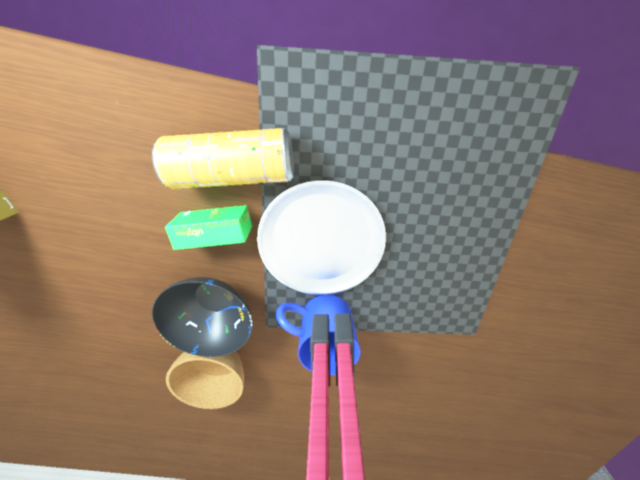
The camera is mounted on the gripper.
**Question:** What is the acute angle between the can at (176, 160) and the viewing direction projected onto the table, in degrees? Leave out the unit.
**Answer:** 88

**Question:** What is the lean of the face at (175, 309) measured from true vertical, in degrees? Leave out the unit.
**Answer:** 39

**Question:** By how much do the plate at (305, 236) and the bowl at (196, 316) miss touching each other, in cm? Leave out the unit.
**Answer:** 5

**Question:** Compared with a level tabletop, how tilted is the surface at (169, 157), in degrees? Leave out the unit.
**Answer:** 23

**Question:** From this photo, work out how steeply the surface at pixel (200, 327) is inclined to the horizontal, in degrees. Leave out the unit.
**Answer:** 49

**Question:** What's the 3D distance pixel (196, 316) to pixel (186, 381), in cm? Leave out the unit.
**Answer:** 13

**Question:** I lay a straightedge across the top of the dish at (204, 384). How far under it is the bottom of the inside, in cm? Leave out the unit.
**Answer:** 5

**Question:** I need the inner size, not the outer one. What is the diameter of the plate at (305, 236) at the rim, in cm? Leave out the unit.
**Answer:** 15

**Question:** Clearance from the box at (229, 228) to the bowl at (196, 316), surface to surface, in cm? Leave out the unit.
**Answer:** 4

